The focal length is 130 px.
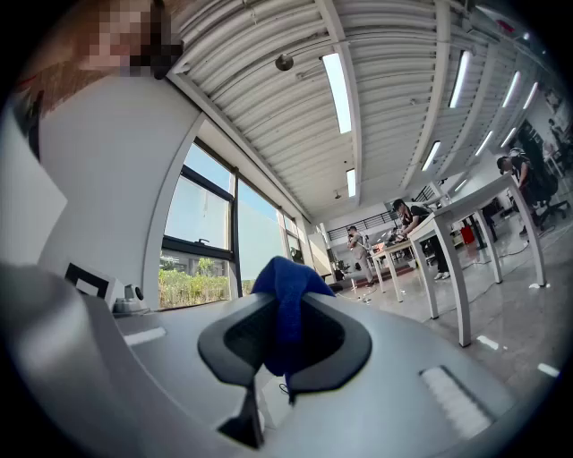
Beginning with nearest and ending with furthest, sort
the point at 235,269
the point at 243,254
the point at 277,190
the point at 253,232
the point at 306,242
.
the point at 235,269, the point at 243,254, the point at 253,232, the point at 277,190, the point at 306,242

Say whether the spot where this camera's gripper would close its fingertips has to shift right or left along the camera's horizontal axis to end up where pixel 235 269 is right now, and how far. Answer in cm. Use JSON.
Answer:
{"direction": "left", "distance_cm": 61.8}

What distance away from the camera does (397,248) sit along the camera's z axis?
1490mm

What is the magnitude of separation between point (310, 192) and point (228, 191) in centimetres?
240.3

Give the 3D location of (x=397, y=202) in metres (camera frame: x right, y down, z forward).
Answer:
(1.708, -0.361, 1.799)

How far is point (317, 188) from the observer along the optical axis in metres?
3.593

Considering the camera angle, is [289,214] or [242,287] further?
[289,214]

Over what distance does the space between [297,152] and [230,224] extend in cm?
183.5

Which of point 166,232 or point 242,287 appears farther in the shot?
point 242,287

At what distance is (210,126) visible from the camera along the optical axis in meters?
1.426

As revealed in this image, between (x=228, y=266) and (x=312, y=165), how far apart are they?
251.6cm

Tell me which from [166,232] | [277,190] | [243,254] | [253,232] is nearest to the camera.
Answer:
[166,232]

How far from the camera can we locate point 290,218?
416.5cm

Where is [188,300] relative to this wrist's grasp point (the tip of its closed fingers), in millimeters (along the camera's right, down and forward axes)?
(-879, 601, 821)

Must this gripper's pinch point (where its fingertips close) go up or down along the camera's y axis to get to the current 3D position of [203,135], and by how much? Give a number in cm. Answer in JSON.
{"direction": "up", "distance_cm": 132.1}

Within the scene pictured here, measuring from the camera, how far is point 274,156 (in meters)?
2.423

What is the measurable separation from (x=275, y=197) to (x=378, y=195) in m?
3.798

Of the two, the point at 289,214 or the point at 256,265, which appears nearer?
the point at 256,265

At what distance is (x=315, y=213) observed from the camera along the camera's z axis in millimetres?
4984

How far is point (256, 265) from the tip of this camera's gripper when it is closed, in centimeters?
201.3

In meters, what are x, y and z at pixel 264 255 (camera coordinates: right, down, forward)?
(-0.438, 0.517, 2.269)

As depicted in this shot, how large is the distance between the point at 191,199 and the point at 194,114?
1047 millimetres

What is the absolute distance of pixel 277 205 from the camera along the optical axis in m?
3.453

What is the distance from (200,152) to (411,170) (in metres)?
5.100

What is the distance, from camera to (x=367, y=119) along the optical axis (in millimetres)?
1854

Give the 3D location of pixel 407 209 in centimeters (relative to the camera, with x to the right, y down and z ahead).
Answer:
(183.9, -24.4, 171.7)

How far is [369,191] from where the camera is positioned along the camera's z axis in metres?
4.141
